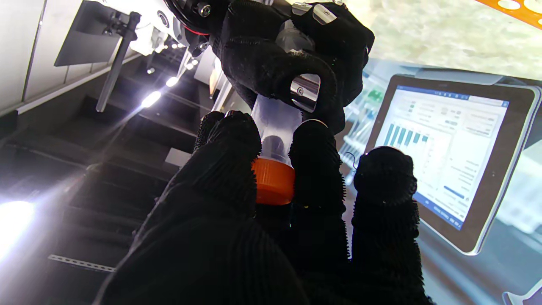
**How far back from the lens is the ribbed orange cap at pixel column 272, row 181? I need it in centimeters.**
11.0 cm from the camera.

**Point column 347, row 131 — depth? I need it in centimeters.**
It's 91.6 cm away.

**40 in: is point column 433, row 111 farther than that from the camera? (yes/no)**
No.

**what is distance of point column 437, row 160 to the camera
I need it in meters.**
I'd say 0.607 m.

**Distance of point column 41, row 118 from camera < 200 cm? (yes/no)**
No.

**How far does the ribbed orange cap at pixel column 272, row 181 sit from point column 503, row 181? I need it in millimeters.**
I get 619 mm.

